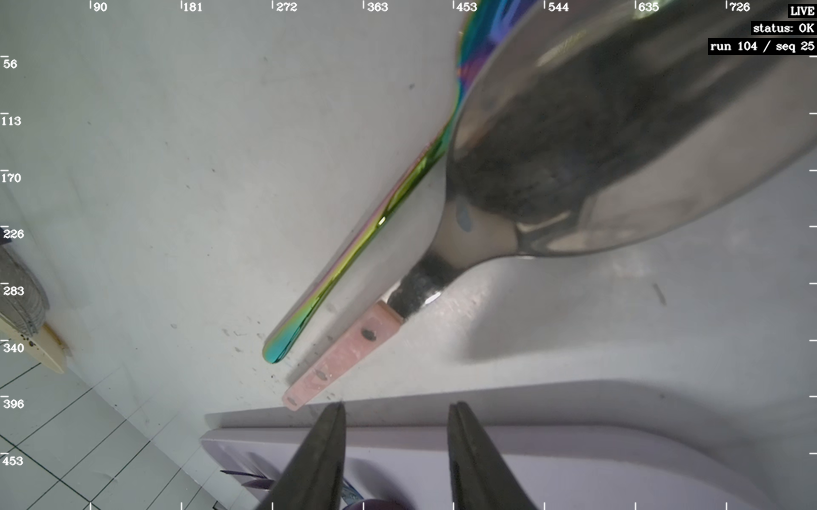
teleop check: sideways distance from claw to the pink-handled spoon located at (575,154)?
Right: 35 mm.

